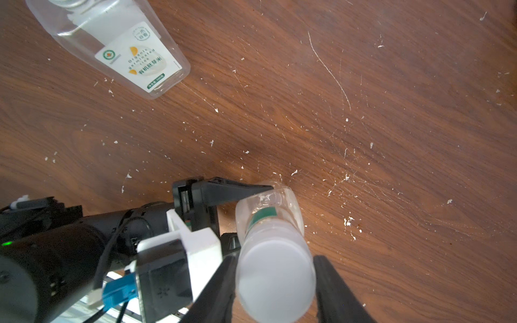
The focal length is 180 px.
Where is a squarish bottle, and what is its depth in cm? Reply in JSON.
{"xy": [275, 275], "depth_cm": 8.2}
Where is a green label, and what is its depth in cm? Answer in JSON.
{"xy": [162, 75], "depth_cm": 25.0}
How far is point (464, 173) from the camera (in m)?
0.319
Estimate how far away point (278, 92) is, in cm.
30.3
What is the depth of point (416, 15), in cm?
33.4
